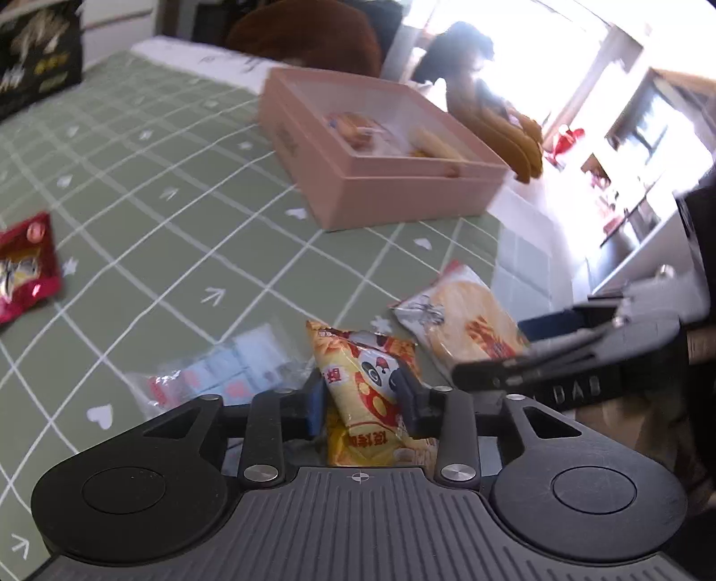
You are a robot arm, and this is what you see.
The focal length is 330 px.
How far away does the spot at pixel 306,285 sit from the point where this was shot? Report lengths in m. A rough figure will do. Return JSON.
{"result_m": 0.21}
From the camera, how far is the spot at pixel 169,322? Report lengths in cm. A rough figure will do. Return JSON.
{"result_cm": 17}
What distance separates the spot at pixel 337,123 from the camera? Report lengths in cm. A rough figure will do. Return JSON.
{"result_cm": 35}
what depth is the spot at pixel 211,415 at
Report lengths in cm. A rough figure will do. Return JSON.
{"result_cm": 8}
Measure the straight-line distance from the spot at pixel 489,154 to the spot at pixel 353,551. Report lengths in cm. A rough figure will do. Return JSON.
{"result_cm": 36}
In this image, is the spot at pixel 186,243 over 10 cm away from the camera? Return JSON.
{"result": true}
